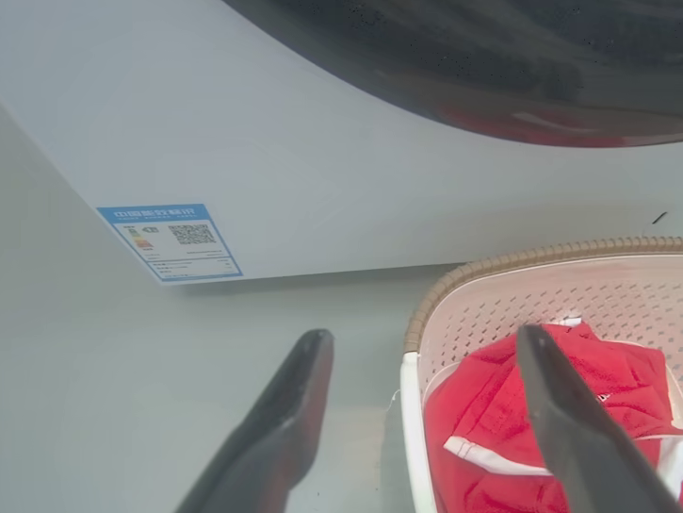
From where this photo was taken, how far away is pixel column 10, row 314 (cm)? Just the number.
45.9
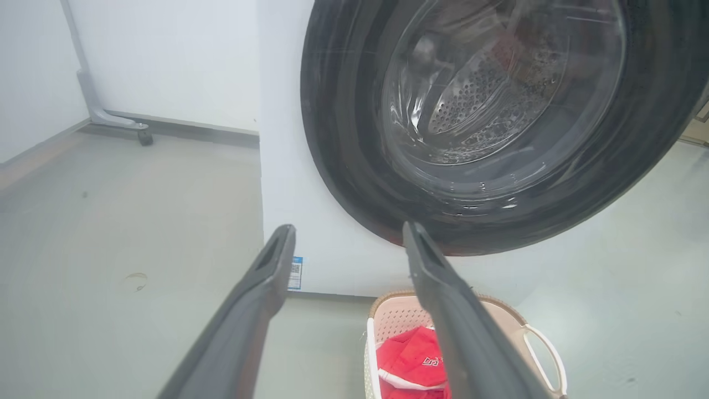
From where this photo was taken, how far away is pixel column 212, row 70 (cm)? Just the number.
93.7
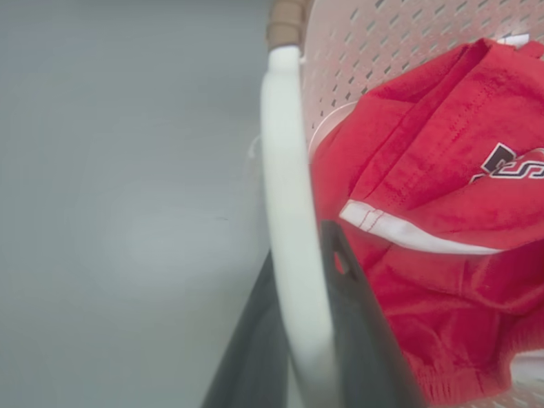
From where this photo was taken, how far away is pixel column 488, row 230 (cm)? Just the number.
15.1
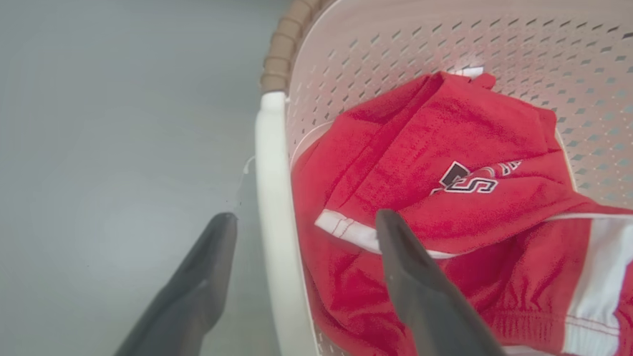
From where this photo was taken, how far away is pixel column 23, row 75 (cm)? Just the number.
24.6
